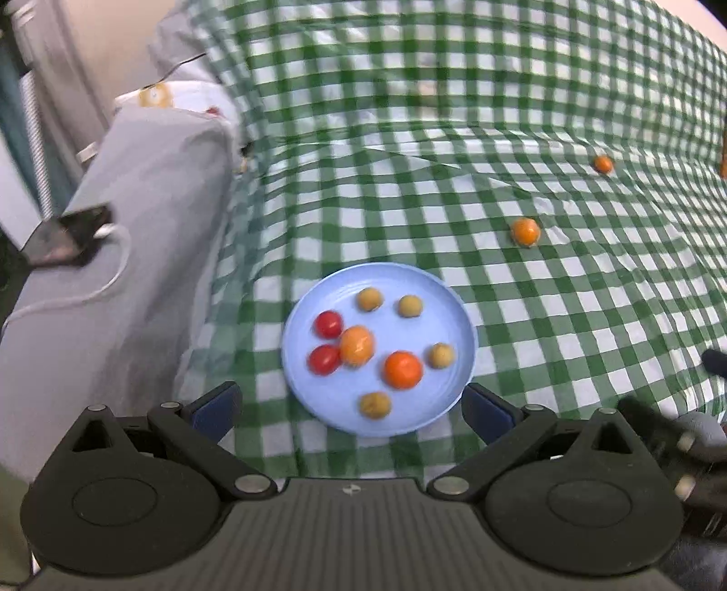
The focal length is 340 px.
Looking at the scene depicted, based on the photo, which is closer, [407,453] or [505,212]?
[407,453]

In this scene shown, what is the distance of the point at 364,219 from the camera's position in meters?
0.465

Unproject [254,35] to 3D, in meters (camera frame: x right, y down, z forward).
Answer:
(-0.177, -0.474, 0.441)

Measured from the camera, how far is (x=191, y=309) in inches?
14.98

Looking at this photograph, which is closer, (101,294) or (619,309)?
(101,294)

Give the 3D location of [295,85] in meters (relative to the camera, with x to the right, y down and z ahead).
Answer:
(-0.108, -0.398, 0.520)

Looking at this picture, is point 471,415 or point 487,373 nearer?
point 471,415

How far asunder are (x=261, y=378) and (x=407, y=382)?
0.150 meters

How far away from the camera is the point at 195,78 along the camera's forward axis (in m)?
0.467

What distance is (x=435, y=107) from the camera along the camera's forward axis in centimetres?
56.8

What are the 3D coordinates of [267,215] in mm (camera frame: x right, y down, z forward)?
(-129, -130, 478)

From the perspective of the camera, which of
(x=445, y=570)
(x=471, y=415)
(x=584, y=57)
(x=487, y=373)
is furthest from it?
(x=584, y=57)

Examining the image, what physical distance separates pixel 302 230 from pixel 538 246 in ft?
1.075

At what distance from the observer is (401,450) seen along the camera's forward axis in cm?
29.2

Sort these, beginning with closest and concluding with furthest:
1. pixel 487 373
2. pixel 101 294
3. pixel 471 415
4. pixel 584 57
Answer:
pixel 471 415, pixel 101 294, pixel 487 373, pixel 584 57

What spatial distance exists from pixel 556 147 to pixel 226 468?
71.3 cm

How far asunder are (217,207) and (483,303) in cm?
38.8

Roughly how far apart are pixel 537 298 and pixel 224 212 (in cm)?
45.6

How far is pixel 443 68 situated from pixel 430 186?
264 mm

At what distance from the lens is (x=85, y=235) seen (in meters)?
0.247

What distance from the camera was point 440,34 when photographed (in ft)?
1.499

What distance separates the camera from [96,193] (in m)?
0.304

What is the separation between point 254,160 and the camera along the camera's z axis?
546 mm
